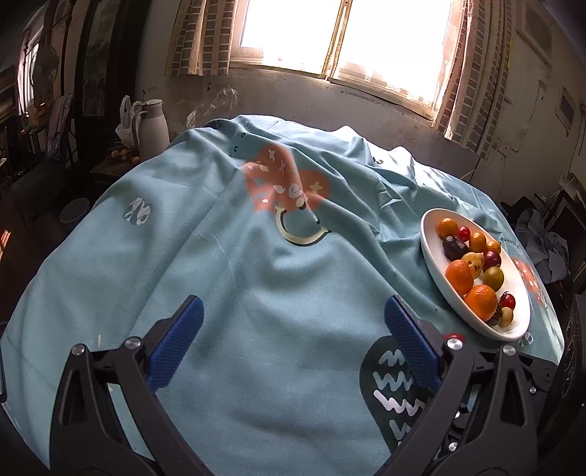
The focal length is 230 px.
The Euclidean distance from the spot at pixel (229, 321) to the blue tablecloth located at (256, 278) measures 0.047 meters.
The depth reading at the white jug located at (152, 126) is 0.653 meters.
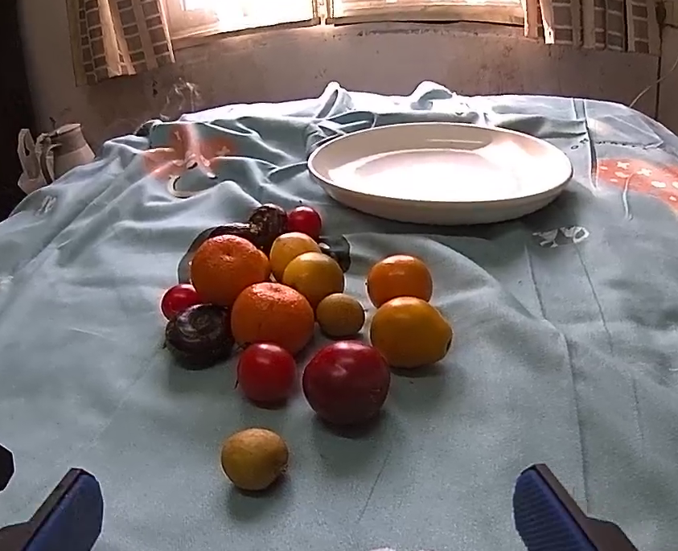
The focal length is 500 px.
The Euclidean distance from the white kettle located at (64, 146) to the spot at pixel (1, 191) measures 0.653 meters.
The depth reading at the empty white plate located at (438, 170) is 0.505 meters.
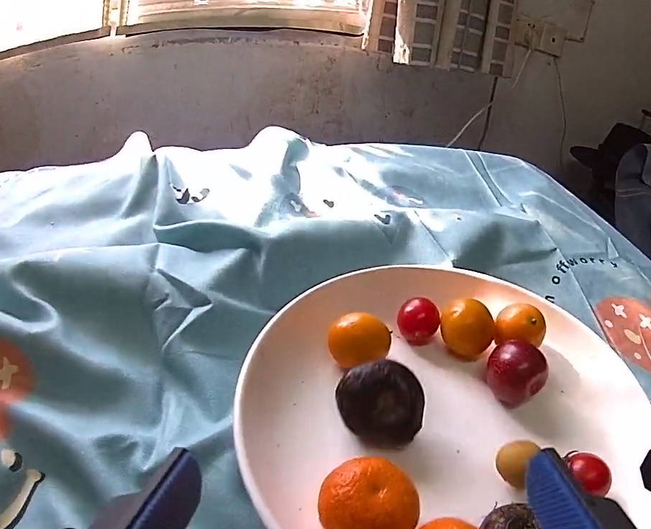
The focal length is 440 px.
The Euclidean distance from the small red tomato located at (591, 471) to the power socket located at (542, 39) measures 1.173 meters.
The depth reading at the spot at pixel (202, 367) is 0.256 meters.
